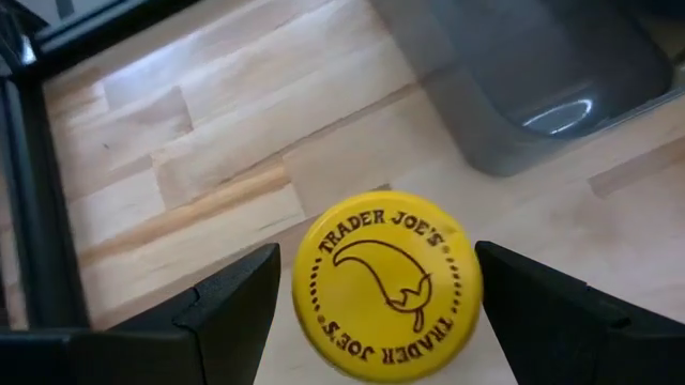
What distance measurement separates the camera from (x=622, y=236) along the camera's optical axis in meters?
0.177

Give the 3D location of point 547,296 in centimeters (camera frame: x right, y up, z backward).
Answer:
(4.2, -2.1, -7.2)

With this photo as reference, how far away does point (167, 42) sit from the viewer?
0.251 metres

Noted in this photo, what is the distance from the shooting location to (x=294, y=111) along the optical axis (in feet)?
0.729

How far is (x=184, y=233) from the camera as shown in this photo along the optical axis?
21.7cm

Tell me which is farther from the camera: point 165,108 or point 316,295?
point 165,108

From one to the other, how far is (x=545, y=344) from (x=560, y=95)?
17.0 cm

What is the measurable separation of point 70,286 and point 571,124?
1.028ft

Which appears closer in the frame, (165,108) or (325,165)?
(325,165)

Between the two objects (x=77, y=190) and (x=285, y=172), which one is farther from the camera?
(x=77, y=190)

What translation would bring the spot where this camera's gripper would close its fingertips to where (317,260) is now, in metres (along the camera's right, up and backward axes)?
(-0.017, 0.003, 0.021)

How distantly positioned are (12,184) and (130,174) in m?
0.070

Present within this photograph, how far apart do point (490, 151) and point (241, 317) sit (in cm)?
16.7

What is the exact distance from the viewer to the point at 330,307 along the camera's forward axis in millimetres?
86

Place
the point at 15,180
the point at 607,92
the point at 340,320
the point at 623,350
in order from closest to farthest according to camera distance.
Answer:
the point at 623,350 < the point at 340,320 < the point at 607,92 < the point at 15,180

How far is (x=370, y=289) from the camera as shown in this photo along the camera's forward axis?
3.35 inches

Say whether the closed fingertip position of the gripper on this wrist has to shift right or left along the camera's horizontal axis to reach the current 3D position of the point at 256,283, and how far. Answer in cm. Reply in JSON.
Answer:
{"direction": "left", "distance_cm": 3.2}

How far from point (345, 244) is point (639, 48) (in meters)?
0.216

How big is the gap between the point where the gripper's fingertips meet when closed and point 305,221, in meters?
0.103

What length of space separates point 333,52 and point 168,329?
0.206 m

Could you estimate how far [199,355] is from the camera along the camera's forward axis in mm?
61

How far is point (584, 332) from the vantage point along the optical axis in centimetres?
6.3

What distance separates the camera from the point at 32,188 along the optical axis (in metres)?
0.219

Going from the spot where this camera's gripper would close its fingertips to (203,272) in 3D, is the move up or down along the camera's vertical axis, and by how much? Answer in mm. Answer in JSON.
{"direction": "down", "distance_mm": 27}

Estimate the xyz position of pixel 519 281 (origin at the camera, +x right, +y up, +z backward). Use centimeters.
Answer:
(4.1, -2.0, -8.2)

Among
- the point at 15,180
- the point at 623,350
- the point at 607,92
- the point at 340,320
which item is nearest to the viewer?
the point at 623,350

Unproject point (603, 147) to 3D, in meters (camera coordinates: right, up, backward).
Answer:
(0.141, 0.027, -0.188)
